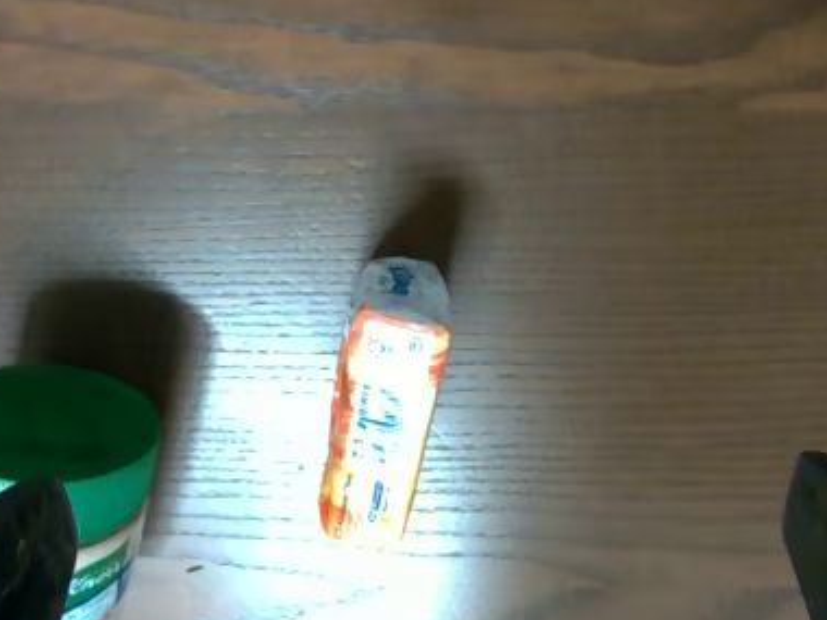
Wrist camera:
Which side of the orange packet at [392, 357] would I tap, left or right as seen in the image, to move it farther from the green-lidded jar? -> left
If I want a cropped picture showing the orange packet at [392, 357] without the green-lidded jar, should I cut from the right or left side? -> left
